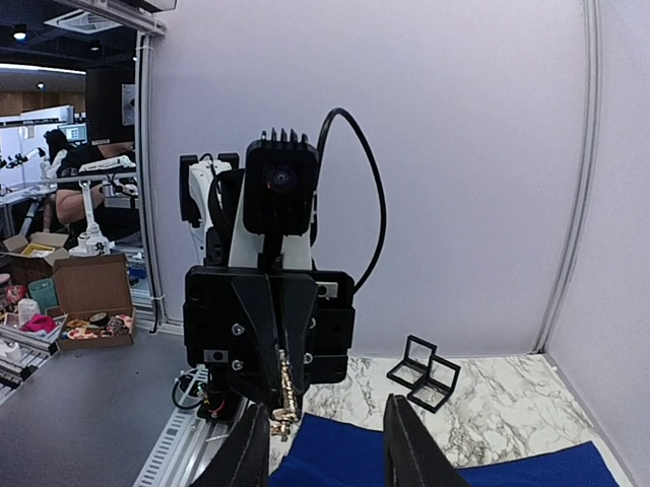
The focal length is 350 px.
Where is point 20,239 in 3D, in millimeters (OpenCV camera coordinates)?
(-2617, -15, 2328)

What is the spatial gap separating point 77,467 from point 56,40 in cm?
551.4

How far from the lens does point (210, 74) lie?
26.24 inches

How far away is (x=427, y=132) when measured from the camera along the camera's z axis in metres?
0.670

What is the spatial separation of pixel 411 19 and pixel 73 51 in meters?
5.327

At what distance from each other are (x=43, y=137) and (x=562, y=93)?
14.366ft

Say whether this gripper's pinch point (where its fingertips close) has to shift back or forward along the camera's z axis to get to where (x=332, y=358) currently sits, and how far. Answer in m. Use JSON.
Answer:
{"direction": "forward", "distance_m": 0.110}

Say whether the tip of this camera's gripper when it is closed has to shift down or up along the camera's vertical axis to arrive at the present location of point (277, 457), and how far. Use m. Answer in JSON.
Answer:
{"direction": "down", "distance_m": 0.295}

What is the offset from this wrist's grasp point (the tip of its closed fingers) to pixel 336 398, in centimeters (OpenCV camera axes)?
(3.8, 25.3, 54.1)

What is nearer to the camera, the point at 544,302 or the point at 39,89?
the point at 544,302

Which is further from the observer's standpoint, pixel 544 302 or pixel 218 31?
pixel 544 302

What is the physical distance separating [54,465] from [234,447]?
606 mm

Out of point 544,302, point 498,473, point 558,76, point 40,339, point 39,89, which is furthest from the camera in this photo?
point 39,89

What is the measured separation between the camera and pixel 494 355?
29.83 inches

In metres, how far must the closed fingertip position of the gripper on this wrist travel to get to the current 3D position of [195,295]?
0.113

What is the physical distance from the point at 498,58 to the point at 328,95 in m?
0.378

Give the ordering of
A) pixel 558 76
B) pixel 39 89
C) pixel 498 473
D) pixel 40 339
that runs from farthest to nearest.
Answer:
pixel 39 89
pixel 40 339
pixel 558 76
pixel 498 473

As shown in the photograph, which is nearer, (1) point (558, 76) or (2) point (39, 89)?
(1) point (558, 76)

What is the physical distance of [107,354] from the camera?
685mm

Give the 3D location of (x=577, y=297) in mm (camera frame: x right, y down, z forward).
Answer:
(630, 136, 676)

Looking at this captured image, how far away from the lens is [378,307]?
0.797 meters

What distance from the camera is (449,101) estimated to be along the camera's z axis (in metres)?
0.646

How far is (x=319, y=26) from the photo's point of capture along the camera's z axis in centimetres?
61.9

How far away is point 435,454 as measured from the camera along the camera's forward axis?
6.5cm

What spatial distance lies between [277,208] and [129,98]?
33.83 inches

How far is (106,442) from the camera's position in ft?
1.499

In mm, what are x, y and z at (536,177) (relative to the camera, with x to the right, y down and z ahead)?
(499, -147, 678)
